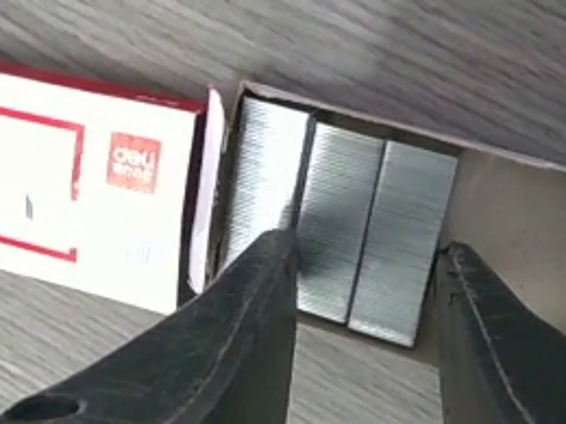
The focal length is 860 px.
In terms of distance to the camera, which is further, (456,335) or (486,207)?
(486,207)

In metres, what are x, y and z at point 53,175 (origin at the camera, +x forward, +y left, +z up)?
(0.160, 0.041, 0.007)

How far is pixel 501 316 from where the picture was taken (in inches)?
4.05

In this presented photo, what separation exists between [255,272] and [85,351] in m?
0.077

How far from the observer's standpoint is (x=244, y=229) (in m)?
0.158

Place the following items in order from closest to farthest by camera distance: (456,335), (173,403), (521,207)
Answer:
(173,403) → (456,335) → (521,207)

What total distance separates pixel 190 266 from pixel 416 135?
0.048 meters

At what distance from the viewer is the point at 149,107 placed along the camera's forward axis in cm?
15.0

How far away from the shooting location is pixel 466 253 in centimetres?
13.3

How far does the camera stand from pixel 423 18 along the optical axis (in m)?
0.138

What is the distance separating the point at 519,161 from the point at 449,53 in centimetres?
2.2

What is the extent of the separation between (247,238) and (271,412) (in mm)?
53

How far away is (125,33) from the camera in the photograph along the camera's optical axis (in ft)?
0.524

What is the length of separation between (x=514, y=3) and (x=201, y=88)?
59 mm

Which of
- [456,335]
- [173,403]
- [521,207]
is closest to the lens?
[173,403]

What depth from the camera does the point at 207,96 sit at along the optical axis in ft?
0.513

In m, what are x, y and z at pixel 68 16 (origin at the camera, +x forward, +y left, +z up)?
(0.163, 0.040, 0.037)

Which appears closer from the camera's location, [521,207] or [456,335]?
[456,335]

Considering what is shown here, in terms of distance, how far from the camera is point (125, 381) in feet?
0.283

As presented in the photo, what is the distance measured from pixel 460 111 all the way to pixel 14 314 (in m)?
0.107

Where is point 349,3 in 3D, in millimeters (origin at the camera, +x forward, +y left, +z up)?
(142, -11, 35)

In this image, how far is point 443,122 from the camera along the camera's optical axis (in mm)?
143
